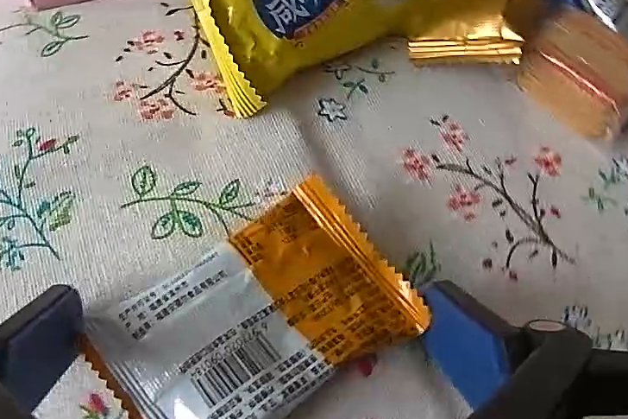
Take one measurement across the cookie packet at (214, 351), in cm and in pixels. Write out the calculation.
Real size ≈ 6.8 cm
Edges: (129, 414), (368, 240)
Size in the image = √((368 − 129)² + (414 − 240)²) = 296 px
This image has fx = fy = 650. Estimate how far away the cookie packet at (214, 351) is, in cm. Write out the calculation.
Distance from the camera = focal length × real size / size in the image = 650 × 6.8 / 296 = 14.9 cm
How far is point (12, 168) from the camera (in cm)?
18.4
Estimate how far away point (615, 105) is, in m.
0.179
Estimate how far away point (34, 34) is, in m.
0.218
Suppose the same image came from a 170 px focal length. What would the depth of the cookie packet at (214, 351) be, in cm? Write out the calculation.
Distance from the camera = focal length × real size / size in the image = 170 × 6.8 / 296 = 3.9 cm
